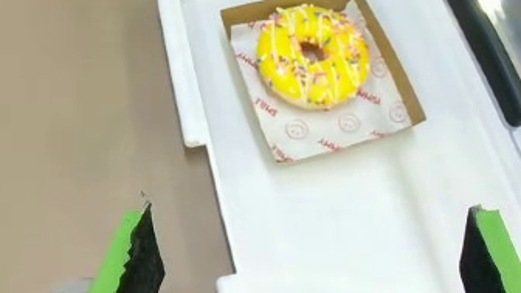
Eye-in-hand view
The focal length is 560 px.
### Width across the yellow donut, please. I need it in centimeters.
9

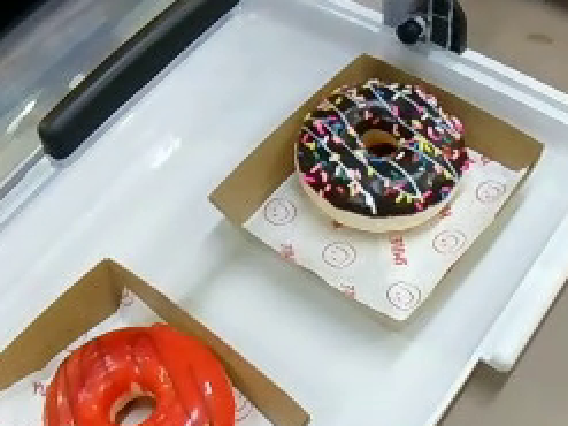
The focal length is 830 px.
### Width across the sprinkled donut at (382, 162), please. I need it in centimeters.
9

